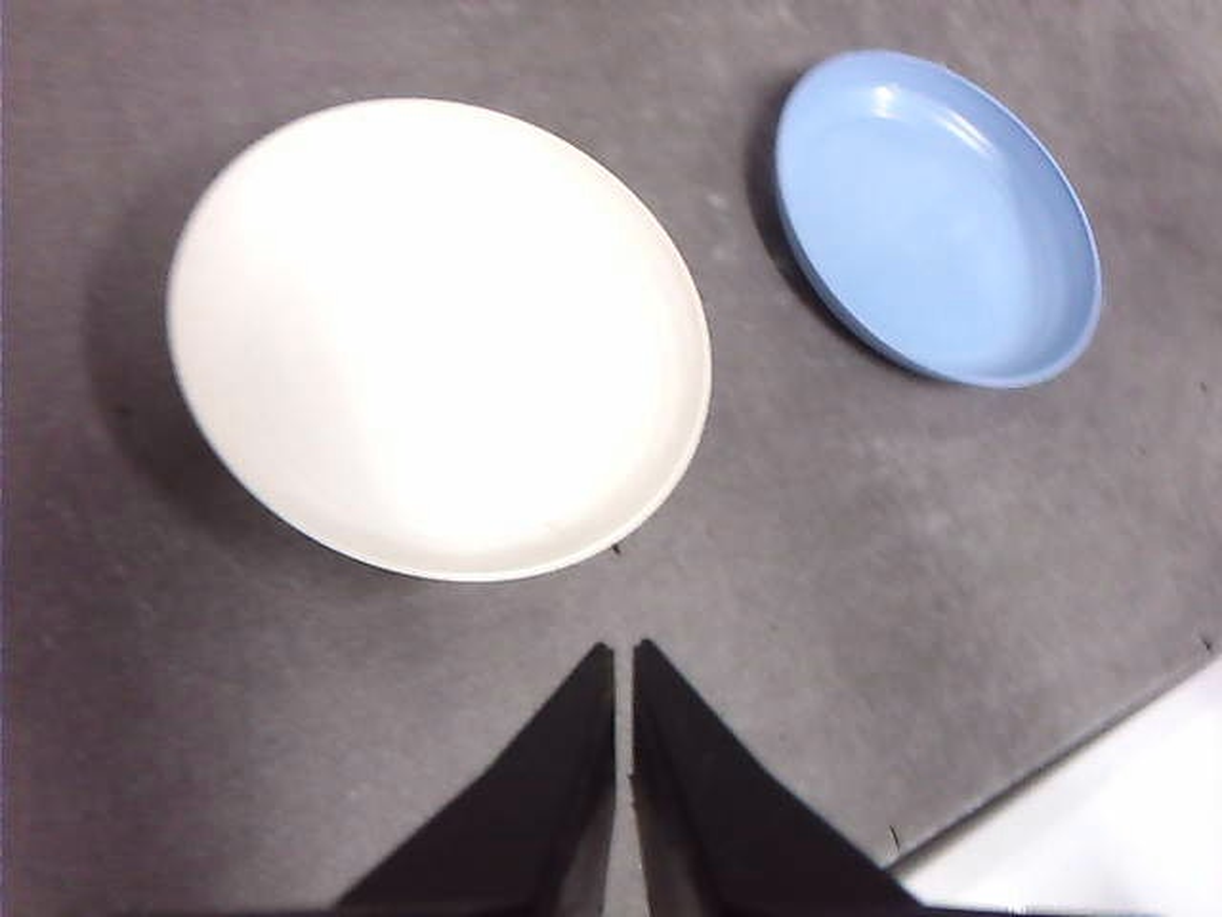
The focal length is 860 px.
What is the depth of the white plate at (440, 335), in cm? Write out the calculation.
Physical span ≈ 20.1 cm
Opposite edges: (175, 264), (705, 416)
Span in pixels = √((705 - 175)² + (416 - 264)²) = 551 px
Depth = focal length · physical span / span in pixels = 860 · 20.1 / 551 = 31.4 cm
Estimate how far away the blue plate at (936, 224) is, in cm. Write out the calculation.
Physical span ≈ 20.0 cm
Opposite edges: (796, 86), (1072, 361)
Span in pixels = √((1072 - 796)² + (361 - 86)²) = 390 px
Depth = focal length · physical span / span in pixels = 860 · 20.0 / 390 = 44.1 cm
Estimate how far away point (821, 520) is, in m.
0.387
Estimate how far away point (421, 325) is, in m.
0.345
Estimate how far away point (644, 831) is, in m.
0.108
